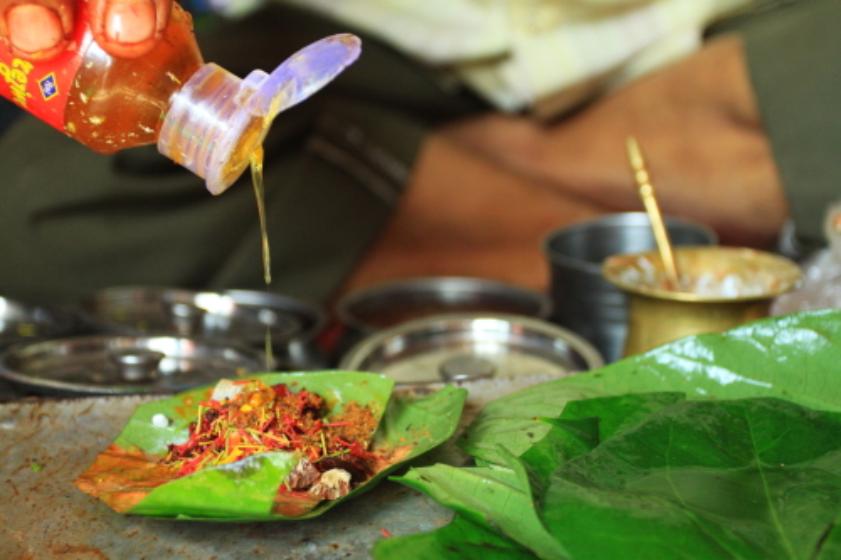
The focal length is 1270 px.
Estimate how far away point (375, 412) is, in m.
0.411
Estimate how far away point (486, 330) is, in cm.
56.5
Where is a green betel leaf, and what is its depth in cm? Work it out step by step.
Location: (268, 470)
Endpoints: (83, 490), (463, 406)
Size in pixels = √((463 - 83)² + (490 - 406)²) = 389 px
Real size ≈ 12.0 cm
Distance = focal length · real size / size in pixels = 1270 · 12.0 / 389 = 39.2 cm
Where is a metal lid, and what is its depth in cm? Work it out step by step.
Location: (471, 350)
Endpoints: (343, 357), (592, 347)
Size in pixels = √((592 - 343)² + (357 - 347)²) = 249 px
Real size ≈ 10.8 cm
Distance = focal length · real size / size in pixels = 1270 · 10.8 / 249 = 55.1 cm
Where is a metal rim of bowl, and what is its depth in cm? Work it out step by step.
Location: (470, 316)
Endpoints: (345, 353), (591, 343)
Size in pixels = √((591 - 345)² + (353 - 343)²) = 246 px
Real size ≈ 10.1 cm
Distance = focal length · real size / size in pixels = 1270 · 10.1 / 246 = 52.1 cm
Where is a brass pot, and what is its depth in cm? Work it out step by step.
Location: (698, 293)
Endpoints: (629, 303), (801, 274)
Size in pixels = √((801 - 629)² + (303 - 274)²) = 174 px
Real size ≈ 6.8 cm
Distance = focal length · real size / size in pixels = 1270 · 6.8 / 174 = 49.6 cm
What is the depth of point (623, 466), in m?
0.371
